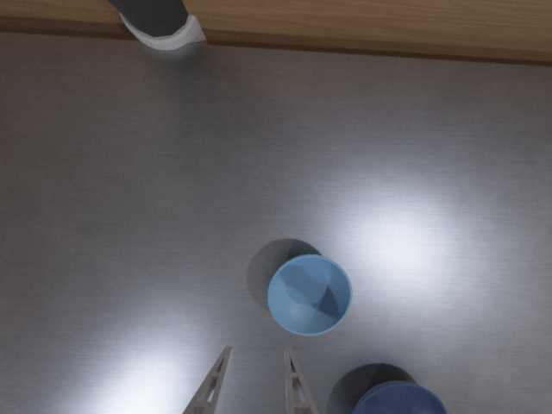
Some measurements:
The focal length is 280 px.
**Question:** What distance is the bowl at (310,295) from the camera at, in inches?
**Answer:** I'd estimate 15 in.

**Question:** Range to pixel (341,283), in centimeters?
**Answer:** The depth is 36 cm.

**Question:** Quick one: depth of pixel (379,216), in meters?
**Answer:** Somewhere near 0.37 m.

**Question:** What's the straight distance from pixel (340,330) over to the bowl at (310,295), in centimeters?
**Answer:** Approximately 7 cm.

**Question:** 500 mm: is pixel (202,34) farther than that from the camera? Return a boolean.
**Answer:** false

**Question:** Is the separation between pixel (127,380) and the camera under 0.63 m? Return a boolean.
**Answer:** true

